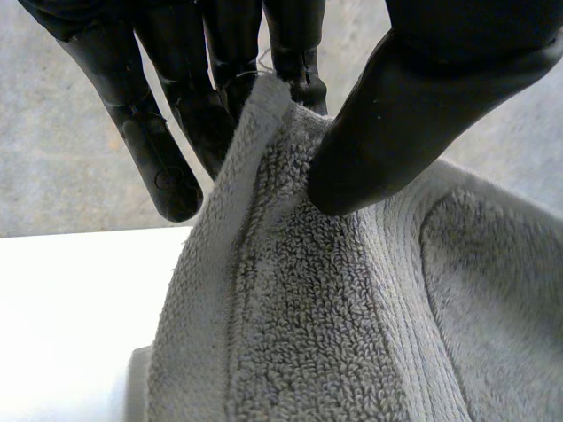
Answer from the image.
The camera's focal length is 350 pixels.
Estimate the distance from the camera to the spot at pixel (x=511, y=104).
34.1 in.
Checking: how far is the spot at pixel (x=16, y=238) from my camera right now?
19.7 in.
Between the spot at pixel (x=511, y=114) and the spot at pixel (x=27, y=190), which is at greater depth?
The spot at pixel (x=511, y=114).
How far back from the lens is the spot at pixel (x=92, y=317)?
11.5 in.
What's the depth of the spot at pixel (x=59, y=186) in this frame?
20.5 in.
